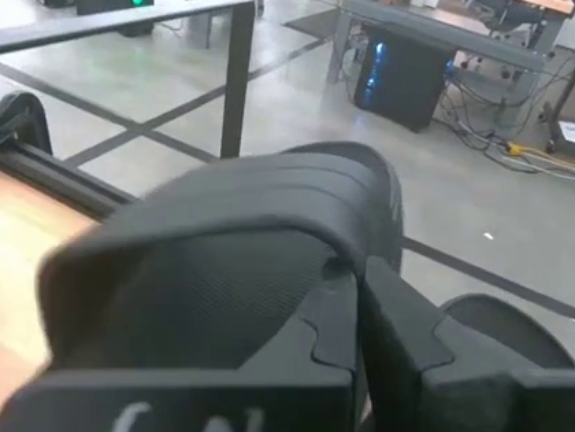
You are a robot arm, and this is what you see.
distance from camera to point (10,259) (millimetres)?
It's roughly 288 mm from the lens.

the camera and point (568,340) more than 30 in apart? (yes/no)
Yes

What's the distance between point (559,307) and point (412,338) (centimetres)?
About 189.8 cm apart.

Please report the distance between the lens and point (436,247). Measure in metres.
Close to 1.828 m.

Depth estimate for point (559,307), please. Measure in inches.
It's about 64.4 in away.

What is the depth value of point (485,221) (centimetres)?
Around 203.5 cm.

